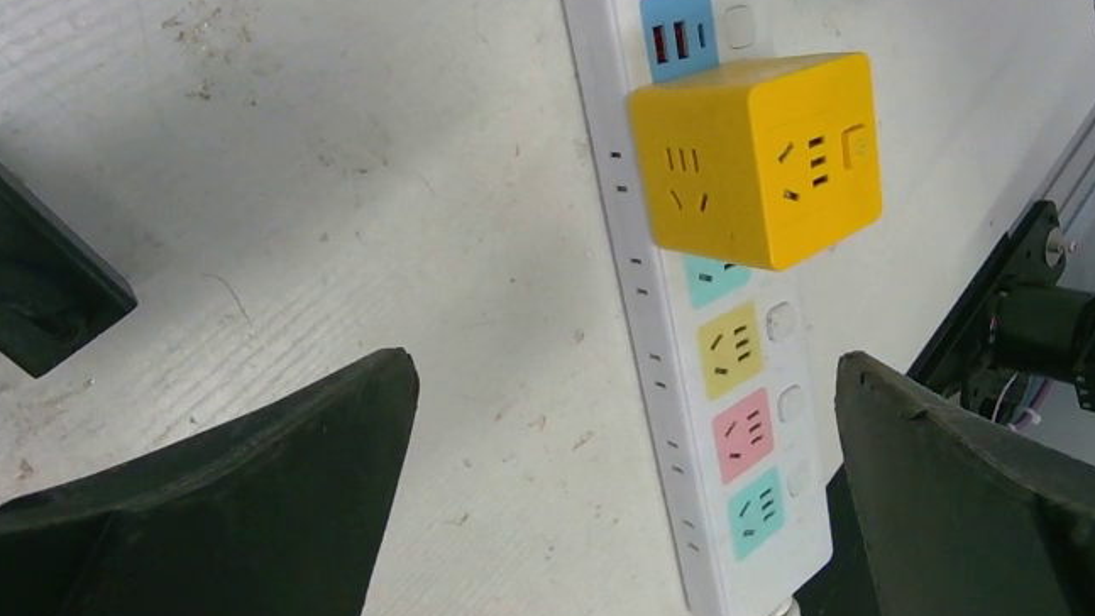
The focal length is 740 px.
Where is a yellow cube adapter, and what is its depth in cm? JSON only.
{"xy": [753, 132], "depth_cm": 21.4}
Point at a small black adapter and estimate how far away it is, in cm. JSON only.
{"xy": [26, 285], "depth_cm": 15.7}
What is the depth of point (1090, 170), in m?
0.580
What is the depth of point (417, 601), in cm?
26.7
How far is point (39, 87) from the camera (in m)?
0.179
